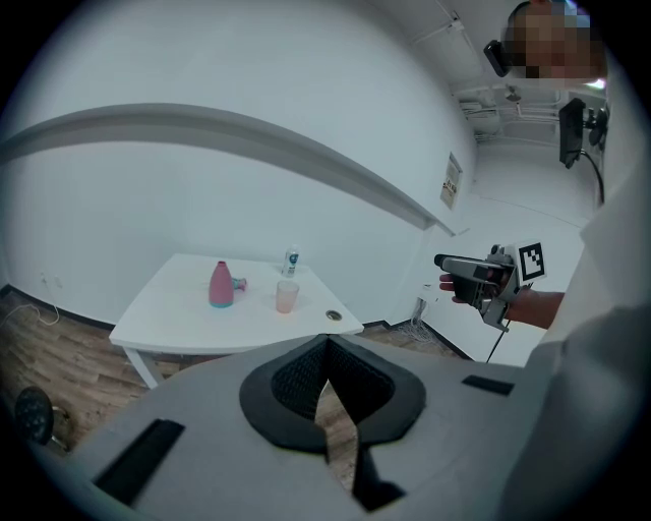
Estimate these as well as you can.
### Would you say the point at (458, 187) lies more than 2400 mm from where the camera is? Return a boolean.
False

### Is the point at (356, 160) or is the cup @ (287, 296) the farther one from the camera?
the point at (356, 160)

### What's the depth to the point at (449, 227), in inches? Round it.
It's 62 in away.

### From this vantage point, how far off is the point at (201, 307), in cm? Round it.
About 41 cm.

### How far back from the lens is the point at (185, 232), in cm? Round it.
It's about 67 cm away.

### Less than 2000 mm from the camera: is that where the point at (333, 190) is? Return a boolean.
True

